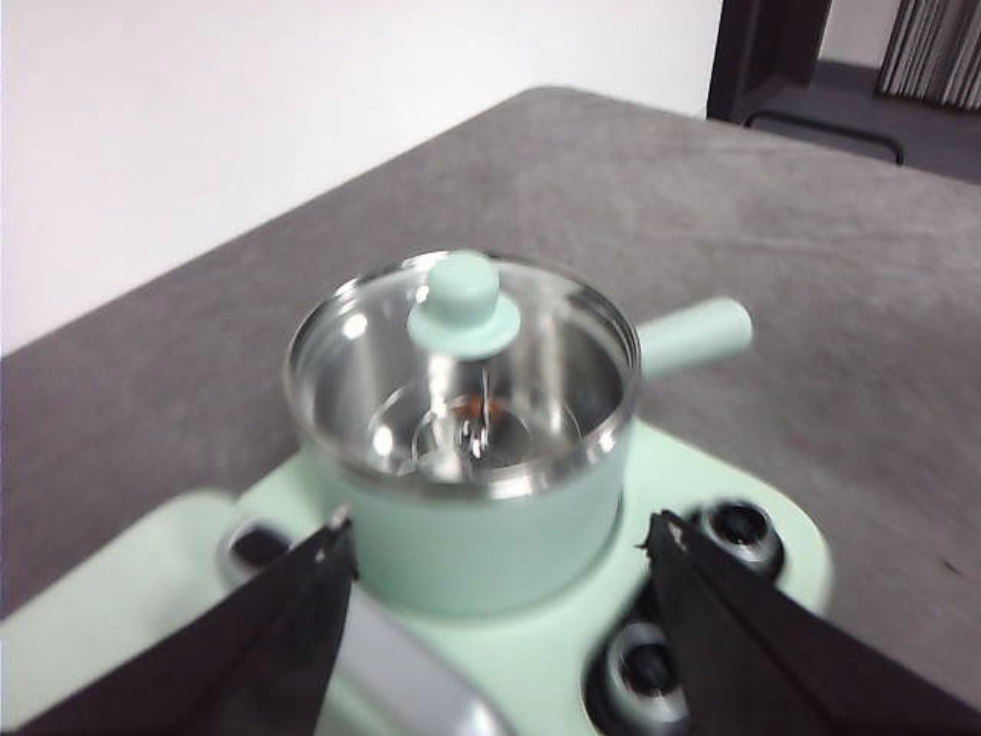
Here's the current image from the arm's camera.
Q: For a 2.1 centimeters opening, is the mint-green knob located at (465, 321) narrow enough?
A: nope
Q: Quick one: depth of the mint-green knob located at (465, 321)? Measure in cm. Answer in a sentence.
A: In camera coordinates, the mint-green knob located at (465, 321) has a depth of 29.0 centimeters.
